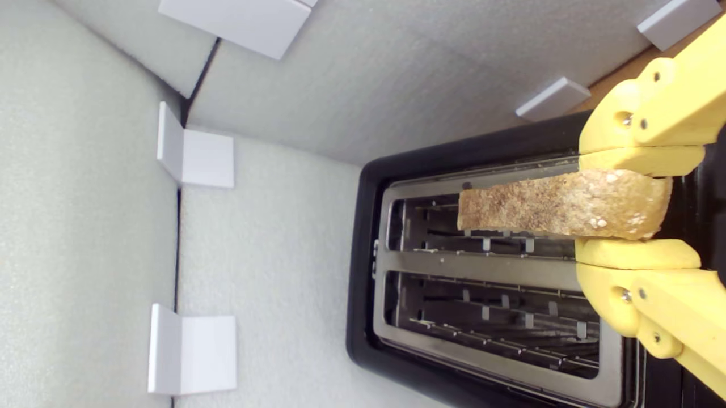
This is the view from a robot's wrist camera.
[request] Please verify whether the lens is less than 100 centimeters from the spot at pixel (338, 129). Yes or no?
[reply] yes
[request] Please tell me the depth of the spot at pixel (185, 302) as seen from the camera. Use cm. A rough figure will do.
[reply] 42 centimeters
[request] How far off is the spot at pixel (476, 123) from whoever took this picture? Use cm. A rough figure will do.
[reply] 55 centimeters
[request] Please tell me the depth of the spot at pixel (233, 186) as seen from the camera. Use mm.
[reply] 498 millimeters
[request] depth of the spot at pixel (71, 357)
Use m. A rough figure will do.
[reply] 0.29 meters
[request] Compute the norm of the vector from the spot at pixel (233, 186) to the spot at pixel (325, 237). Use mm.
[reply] 132 millimeters
